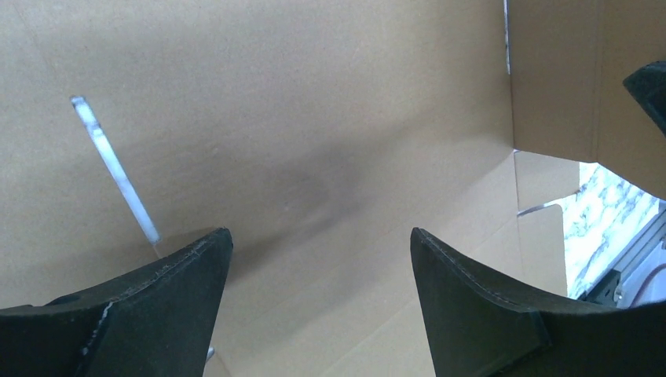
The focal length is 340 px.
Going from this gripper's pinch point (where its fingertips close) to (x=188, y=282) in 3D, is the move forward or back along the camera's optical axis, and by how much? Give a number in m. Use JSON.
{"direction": "back", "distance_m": 0.044}

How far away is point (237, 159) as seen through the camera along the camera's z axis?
150 millimetres

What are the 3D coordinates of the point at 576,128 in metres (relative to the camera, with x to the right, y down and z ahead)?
(0.159, -0.042, 0.223)

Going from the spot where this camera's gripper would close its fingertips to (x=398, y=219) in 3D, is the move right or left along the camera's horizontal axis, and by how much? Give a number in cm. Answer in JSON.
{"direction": "right", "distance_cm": 4.7}

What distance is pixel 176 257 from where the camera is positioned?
107mm

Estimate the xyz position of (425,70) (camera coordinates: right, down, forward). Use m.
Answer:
(0.053, -0.073, 0.201)

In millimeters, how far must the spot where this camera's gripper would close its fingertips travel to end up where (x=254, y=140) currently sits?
52

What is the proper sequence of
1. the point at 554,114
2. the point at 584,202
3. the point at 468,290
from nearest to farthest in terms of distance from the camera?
the point at 468,290, the point at 554,114, the point at 584,202

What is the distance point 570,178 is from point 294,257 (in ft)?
1.005

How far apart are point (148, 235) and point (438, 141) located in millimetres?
173

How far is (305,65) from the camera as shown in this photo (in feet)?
0.522

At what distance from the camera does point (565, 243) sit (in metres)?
0.375

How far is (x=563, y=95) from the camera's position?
8.76 inches

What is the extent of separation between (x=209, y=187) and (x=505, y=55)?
0.222 meters

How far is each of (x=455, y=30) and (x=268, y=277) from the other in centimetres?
18.3

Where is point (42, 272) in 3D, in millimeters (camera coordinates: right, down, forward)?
(-104, 28, 119)

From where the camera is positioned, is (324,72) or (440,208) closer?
(324,72)

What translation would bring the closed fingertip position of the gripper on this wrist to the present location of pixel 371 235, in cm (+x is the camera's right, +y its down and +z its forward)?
(2.9, 0.7, 5.6)

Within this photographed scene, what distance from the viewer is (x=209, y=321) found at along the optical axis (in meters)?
0.121

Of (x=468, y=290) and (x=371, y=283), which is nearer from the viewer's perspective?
(x=468, y=290)

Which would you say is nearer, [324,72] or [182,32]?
[182,32]

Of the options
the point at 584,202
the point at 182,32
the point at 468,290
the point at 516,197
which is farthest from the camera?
the point at 584,202

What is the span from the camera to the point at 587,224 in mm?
400

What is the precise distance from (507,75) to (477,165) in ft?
0.229

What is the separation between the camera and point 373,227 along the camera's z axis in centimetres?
20.4

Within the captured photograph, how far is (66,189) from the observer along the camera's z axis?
0.387 feet

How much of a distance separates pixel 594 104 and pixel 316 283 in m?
0.200
